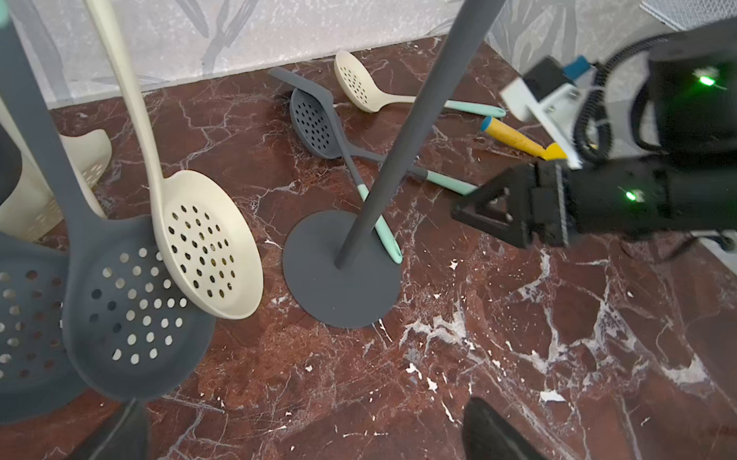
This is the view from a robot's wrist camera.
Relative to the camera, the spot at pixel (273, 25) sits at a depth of 21.8 in.
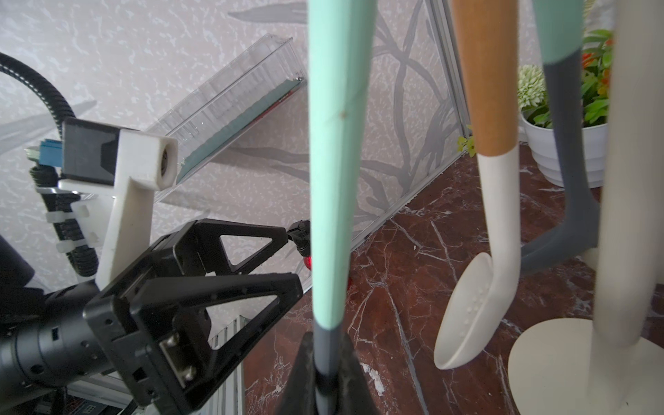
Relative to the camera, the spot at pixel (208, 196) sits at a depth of 18.1 in.
